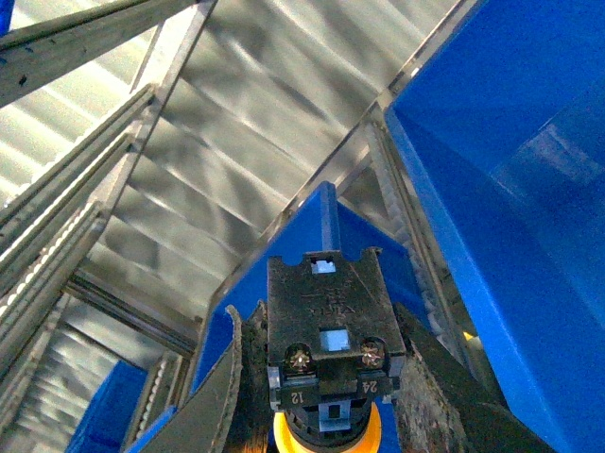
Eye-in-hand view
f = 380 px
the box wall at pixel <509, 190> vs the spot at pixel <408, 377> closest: spot at pixel <408, 377>
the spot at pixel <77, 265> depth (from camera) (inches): 39
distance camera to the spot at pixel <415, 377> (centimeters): 7
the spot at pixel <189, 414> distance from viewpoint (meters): 0.06
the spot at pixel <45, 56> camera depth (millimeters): 317
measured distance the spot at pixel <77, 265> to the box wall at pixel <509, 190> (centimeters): 100
